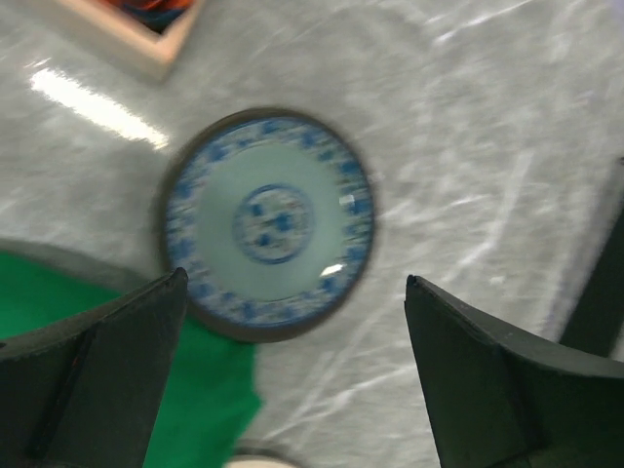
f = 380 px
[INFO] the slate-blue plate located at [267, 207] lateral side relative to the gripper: left
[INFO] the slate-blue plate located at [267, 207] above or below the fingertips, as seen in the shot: above
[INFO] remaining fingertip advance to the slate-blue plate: 9.4 centimetres
